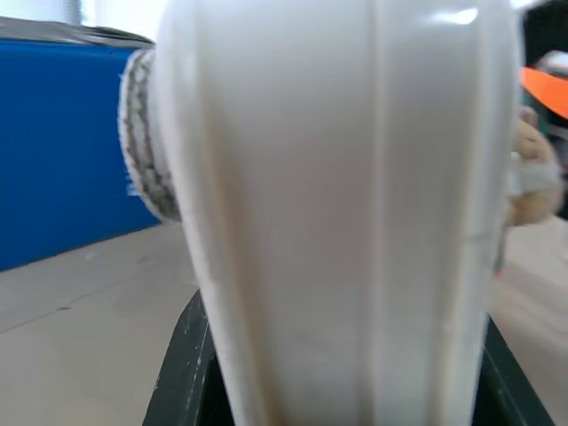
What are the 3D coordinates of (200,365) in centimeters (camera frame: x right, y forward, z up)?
(-1.5, 6.2, -2.7)

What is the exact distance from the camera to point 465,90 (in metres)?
0.053

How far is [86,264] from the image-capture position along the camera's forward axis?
1.146 feet

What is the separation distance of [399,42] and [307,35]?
14 mm

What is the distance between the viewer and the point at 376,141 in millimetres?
54

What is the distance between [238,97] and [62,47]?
0.295 m

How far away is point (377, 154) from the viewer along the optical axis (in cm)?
5.5

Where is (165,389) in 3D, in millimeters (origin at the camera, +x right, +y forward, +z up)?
(-20, 58, -30)

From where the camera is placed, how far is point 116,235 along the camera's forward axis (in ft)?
1.193

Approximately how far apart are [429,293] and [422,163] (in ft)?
0.075

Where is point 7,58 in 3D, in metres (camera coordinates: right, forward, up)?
(-0.198, 0.248, 0.112)

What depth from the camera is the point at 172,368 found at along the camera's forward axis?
6.2 cm

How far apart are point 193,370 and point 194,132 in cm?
4.1

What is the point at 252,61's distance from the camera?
5.2cm

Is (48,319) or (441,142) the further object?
(48,319)

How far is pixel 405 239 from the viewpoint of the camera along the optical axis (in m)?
0.058

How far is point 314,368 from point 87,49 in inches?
12.57

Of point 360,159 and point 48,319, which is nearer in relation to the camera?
point 360,159

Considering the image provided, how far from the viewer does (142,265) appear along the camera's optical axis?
0.363m

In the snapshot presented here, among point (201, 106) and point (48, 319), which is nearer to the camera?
point (201, 106)

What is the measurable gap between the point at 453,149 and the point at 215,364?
5.5 centimetres
